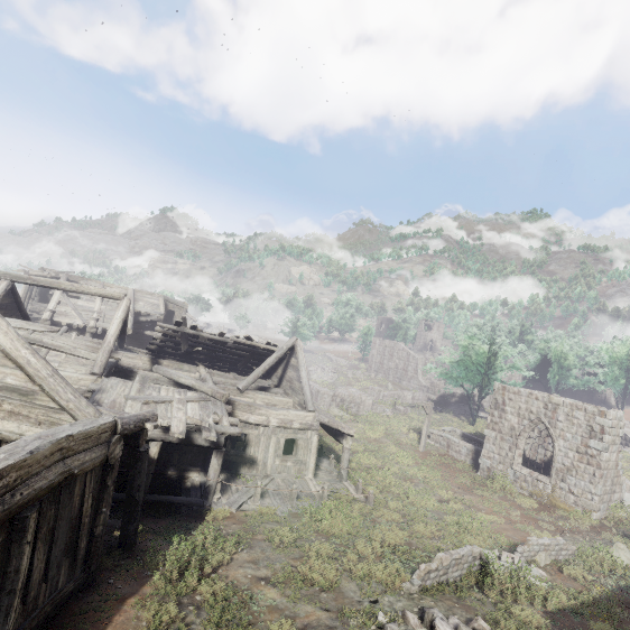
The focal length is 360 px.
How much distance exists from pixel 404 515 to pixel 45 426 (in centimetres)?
1364

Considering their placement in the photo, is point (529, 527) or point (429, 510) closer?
point (529, 527)

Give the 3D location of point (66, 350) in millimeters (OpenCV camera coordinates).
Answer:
(-9687, 1402, 14245)

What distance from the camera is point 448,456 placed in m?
25.1

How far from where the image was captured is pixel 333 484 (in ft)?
58.2

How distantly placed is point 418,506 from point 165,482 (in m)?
11.0

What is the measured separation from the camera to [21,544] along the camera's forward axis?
17.1 feet

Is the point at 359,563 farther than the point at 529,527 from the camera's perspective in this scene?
No

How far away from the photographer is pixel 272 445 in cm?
1657

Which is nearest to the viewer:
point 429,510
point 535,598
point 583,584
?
point 535,598

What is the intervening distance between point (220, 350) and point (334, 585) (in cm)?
1503

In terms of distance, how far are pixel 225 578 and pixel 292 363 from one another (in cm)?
1278

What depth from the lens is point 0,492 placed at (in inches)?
185

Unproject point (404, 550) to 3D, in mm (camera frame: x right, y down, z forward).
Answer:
(2798, 7398, 11341)

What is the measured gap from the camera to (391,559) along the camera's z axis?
9.90 metres

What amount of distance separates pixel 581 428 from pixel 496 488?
5.48m

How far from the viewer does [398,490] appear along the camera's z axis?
60.1 ft

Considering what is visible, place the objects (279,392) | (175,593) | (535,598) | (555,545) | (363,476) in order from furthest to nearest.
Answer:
(279,392)
(363,476)
(555,545)
(535,598)
(175,593)

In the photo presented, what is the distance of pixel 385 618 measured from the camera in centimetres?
758

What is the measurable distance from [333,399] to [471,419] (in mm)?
15772

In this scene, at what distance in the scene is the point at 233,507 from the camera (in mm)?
13226

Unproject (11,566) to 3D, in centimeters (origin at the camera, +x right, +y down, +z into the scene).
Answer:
(-419, 349, 513)

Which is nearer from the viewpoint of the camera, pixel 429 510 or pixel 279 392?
pixel 429 510
